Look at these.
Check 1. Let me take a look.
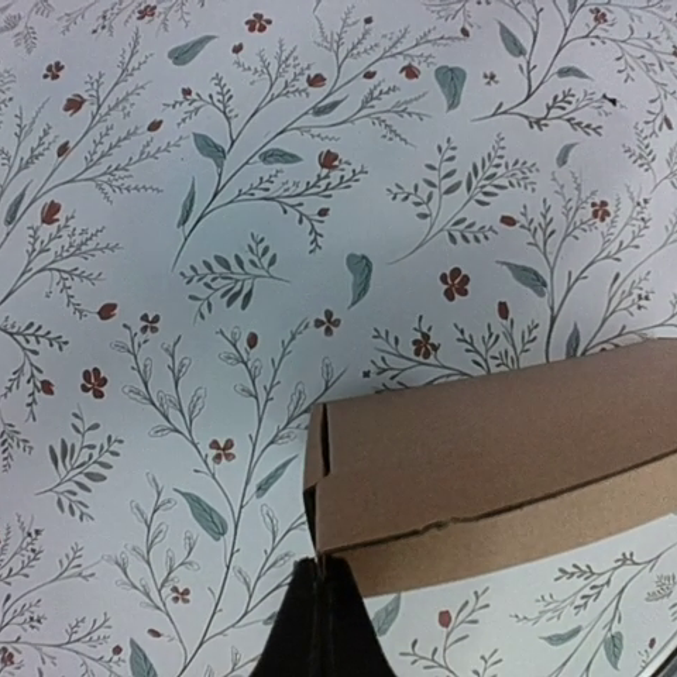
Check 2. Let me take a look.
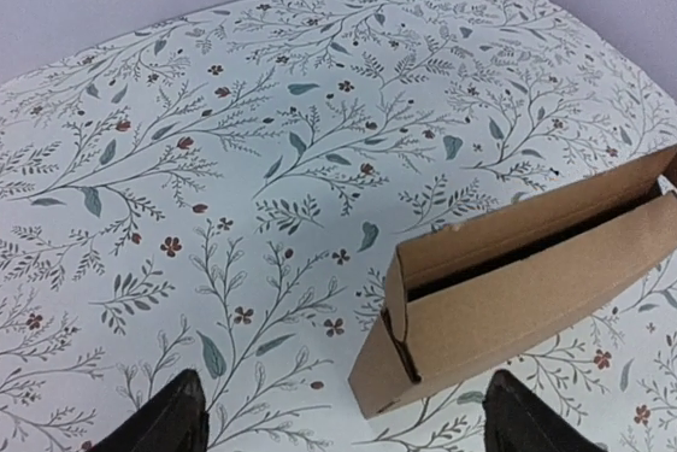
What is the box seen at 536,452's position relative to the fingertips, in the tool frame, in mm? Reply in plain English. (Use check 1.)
The move that takes the tool tip to the box seen at 536,452, in its own frame, is 55 mm right, 12 mm up and 27 mm forward.

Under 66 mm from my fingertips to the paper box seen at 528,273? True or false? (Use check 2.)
false

